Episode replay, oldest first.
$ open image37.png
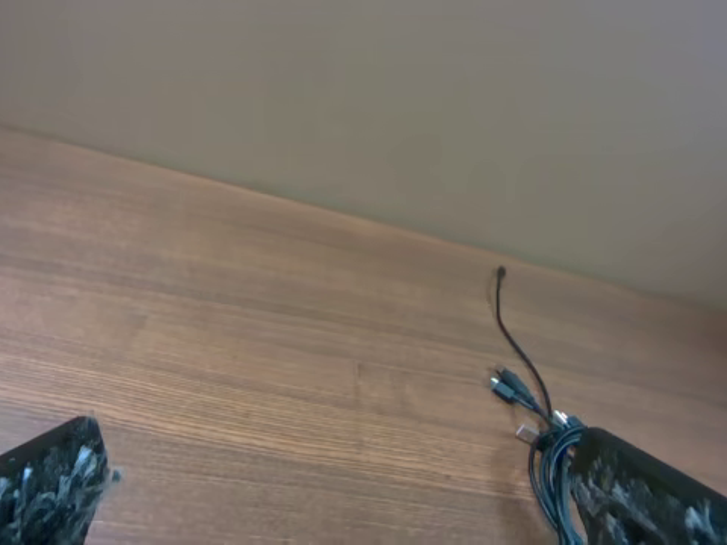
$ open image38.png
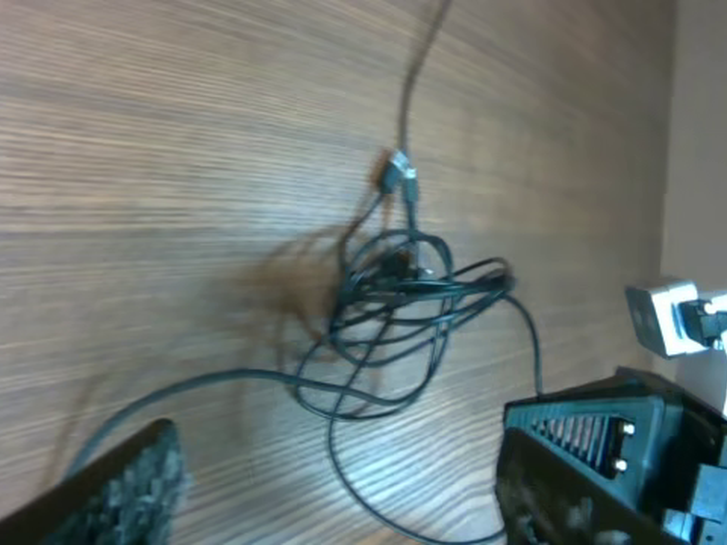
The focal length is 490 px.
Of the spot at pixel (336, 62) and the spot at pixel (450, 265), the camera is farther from the spot at pixel (450, 265).
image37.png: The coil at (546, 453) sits 347 millimetres from the camera.
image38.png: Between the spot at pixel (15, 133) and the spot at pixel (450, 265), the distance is 294 millimetres.
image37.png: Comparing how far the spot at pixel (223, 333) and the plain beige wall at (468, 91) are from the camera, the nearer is the spot at pixel (223, 333).
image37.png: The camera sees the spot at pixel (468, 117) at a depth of 589 millimetres.
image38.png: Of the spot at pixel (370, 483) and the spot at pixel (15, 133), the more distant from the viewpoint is the spot at pixel (370, 483).
